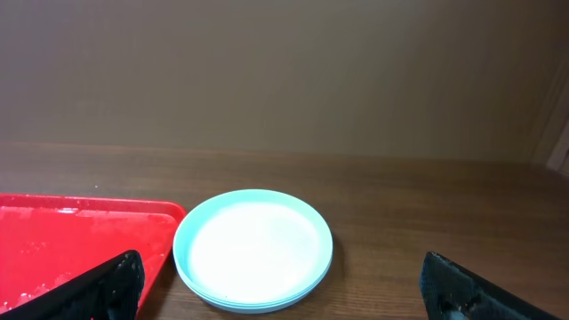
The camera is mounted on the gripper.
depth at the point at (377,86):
57.1 cm
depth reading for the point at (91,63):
57.2 cm
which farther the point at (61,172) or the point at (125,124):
the point at (125,124)
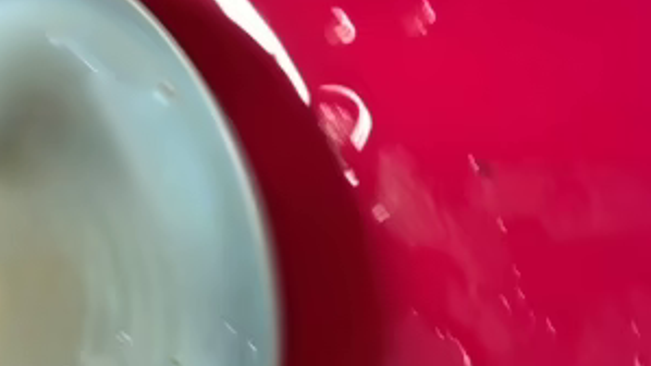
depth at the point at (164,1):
16.7 cm
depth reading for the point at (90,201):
17.6 cm
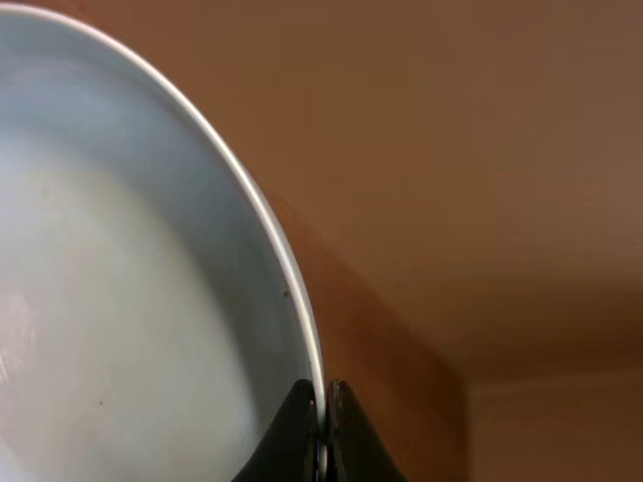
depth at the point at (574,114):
44.2 cm
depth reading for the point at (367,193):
57.9 cm
